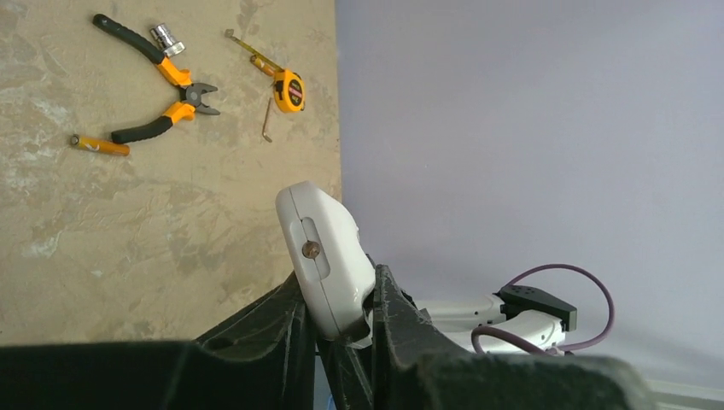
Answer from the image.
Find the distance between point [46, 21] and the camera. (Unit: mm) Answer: Estimated at 267 millimetres.
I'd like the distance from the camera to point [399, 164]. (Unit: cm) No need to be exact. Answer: 79 centimetres or so.
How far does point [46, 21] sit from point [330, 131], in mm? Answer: roughly 490 millimetres
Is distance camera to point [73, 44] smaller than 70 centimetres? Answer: yep
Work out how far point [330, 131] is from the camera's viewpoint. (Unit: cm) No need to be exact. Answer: I'd say 73 centimetres.
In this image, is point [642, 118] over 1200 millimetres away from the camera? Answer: nope
